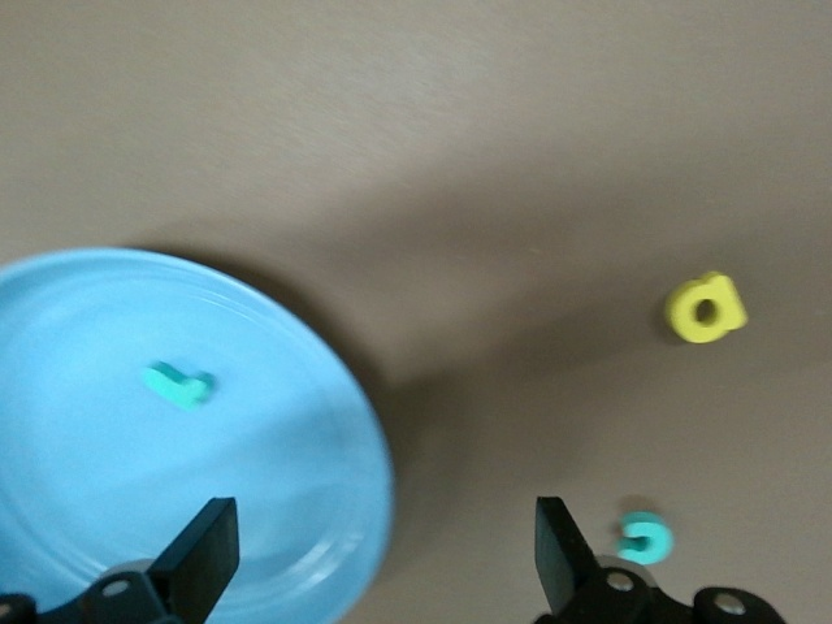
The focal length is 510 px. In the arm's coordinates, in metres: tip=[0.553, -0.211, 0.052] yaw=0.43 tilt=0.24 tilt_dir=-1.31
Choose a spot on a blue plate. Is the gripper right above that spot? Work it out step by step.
Blue plate: at (77, 493)
Spot straight below the gripper: (401, 416)
Gap right in the image ≈ -0.148 m
Gap up in the image ≈ -0.035 m
Image right, in the arm's axes = (cos(yaw), sin(yaw)) = (cos(0.43), sin(0.43)) = (0.909, 0.417)
Image up, in the arm's axes = (-sin(yaw), cos(yaw)) = (-0.417, 0.909)
Move = gap right × image right + gap up × image up = -0.148 × (0.909, 0.417) + (-0.035) × (-0.417, 0.909) = (-0.120, -0.094) m
Target = tip + move = (0.553, -0.211) + (-0.120, -0.094) = (0.433, -0.305) m
Distance to move = √((-0.120)² + (-0.094)²) = 0.152 m
Lined up (within 0.02 m)? 0.152 ≥ 0.02, so no
